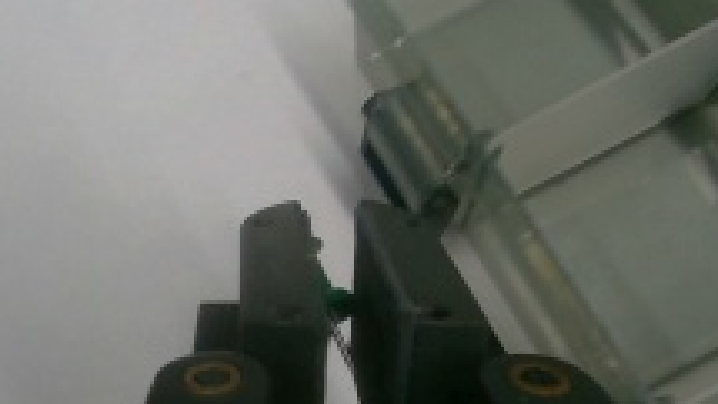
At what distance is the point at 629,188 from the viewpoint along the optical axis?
0.163 meters

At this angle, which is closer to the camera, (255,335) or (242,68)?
(255,335)

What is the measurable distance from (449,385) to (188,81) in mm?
122

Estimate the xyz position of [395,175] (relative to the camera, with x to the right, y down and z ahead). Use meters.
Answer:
(0.007, -0.005, 0.143)

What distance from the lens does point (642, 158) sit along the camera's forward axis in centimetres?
16.6

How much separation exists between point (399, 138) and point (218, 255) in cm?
5.0

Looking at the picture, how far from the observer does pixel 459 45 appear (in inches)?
6.91

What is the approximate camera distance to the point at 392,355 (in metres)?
0.079

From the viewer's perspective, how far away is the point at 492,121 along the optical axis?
0.169m

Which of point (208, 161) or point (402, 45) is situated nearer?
point (402, 45)

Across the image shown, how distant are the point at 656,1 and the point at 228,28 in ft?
0.321

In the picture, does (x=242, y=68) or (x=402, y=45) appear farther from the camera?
(x=242, y=68)

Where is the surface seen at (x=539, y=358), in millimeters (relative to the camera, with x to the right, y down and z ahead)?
(18, 16, 75)

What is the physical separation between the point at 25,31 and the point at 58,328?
0.264ft

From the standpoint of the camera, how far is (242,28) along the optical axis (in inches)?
7.10

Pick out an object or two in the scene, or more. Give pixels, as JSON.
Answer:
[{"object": "small green pin", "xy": [335, 302]}]

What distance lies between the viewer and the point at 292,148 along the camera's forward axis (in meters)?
0.169

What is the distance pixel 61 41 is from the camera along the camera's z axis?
17.9 cm
